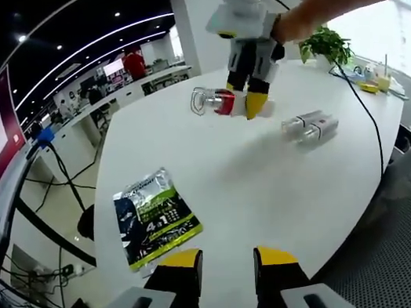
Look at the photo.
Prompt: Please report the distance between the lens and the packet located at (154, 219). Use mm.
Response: 220 mm

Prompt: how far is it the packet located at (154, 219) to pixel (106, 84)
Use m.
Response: 5.427 m

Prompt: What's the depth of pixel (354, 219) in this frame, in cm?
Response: 13.5 cm

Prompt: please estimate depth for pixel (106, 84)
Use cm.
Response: 412.5 cm

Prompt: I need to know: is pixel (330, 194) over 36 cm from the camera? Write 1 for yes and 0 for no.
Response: 0

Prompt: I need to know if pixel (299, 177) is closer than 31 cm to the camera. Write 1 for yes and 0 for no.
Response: 1

